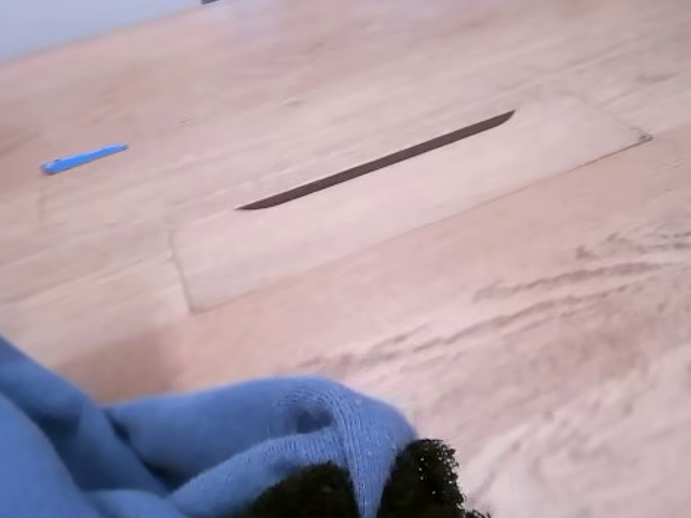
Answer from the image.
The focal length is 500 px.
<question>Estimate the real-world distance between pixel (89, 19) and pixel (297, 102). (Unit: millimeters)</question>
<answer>Approximately 403 mm.</answer>
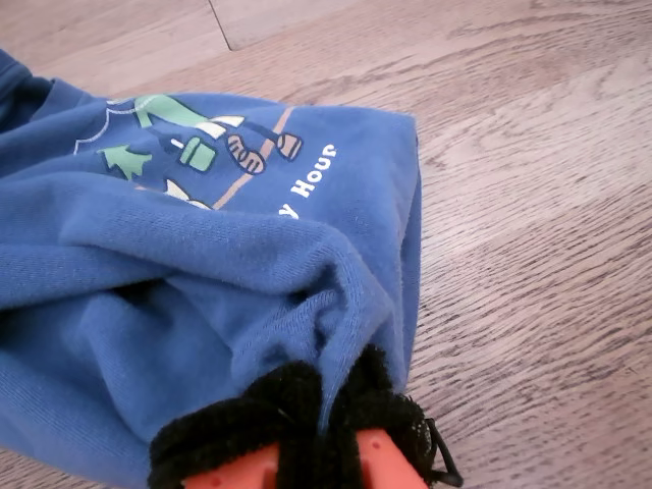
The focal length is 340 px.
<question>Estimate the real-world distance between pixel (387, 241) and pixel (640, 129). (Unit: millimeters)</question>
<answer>Approximately 167 mm.</answer>
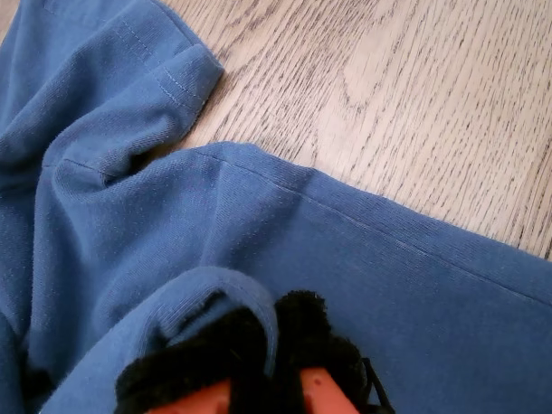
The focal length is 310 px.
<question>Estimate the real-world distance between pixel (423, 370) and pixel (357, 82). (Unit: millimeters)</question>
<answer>Approximately 101 mm.</answer>
